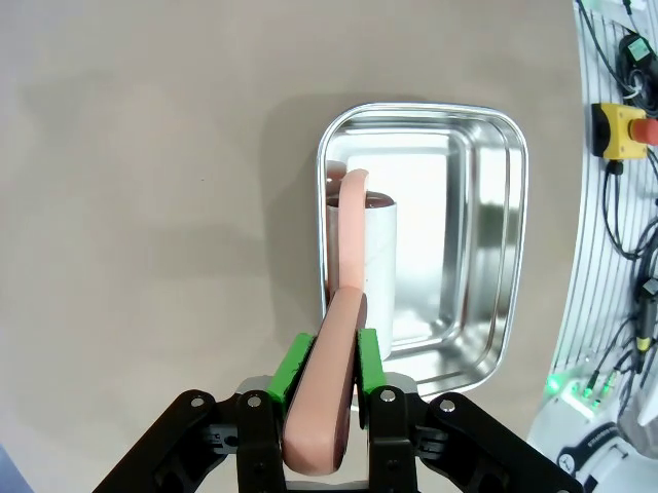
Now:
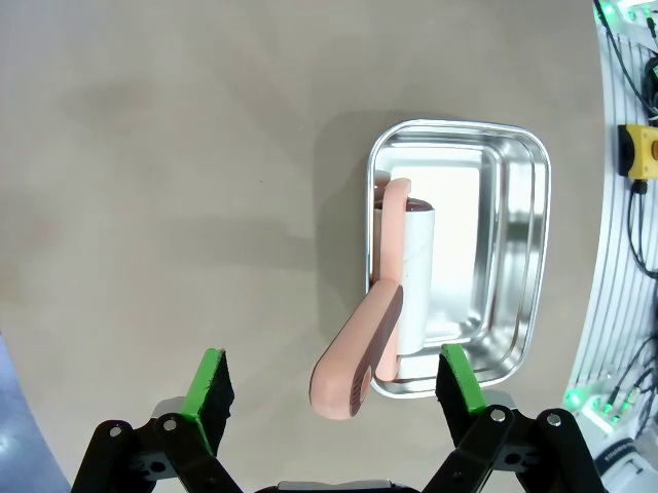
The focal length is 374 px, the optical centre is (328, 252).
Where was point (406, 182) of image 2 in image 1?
[364, 174]
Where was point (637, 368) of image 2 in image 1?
[616, 350]
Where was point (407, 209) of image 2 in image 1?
[366, 205]
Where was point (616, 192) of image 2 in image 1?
[590, 173]
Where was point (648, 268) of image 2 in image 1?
[624, 249]
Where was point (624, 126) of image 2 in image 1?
[598, 105]
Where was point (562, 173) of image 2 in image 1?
[538, 156]
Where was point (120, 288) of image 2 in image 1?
[64, 304]
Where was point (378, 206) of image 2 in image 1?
[334, 204]
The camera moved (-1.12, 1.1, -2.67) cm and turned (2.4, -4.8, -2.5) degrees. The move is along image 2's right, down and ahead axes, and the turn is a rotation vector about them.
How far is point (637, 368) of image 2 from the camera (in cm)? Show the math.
Same point in image 1: (616, 350)
Lens distortion: too large to triangulate
Depth by eye ≈ 52.0 cm
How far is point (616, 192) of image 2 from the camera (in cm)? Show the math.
Same point in image 1: (590, 173)
Lens distortion: too large to triangulate
Depth by eye ≈ 43.8 cm
